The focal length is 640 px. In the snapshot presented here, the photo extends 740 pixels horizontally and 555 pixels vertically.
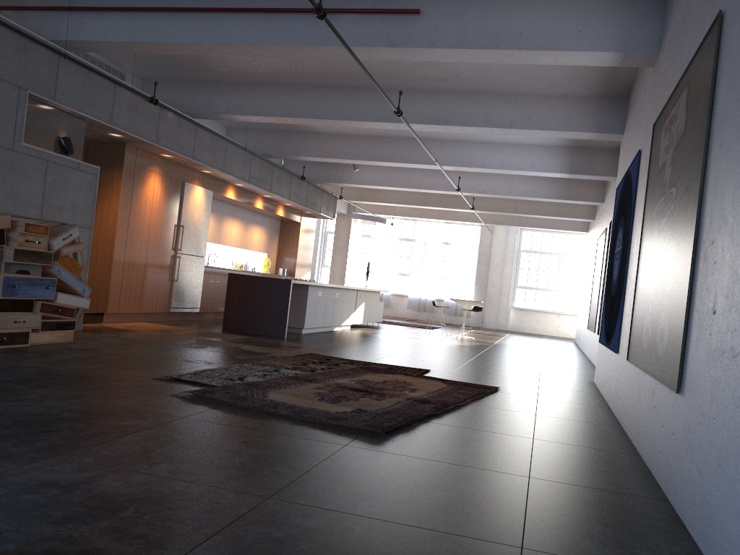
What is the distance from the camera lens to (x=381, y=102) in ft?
31.6

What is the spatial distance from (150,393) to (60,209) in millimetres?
4114

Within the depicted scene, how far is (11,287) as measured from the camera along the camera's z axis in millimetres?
6268

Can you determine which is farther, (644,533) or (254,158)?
(254,158)

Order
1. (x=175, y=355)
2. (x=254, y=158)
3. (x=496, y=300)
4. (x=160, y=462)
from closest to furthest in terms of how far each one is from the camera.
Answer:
(x=160, y=462) < (x=175, y=355) < (x=254, y=158) < (x=496, y=300)

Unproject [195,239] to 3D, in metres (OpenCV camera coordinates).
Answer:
(-3.64, -0.94, 11.53)

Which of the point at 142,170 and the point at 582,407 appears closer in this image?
the point at 582,407

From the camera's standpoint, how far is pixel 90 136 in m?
9.38

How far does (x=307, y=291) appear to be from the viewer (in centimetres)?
1161

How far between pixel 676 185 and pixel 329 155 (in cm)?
937

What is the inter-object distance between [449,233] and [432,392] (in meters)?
18.0

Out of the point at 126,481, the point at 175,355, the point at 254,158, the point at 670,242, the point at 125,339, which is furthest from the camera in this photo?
the point at 254,158

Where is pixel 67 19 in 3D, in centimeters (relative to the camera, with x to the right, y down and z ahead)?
(-388, -320, 753)

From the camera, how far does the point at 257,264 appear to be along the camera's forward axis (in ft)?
52.4

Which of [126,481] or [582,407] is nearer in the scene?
[126,481]

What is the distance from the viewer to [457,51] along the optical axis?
6533 mm

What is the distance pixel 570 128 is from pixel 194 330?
640 cm

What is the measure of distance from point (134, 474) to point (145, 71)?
8.79m

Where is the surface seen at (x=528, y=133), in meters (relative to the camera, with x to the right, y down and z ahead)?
(1.91, -2.30, 9.32)

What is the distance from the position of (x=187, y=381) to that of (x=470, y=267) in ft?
61.2

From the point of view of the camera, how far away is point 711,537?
8.65ft

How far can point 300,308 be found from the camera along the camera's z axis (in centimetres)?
1163

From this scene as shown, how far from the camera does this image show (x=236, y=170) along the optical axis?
11.8 metres
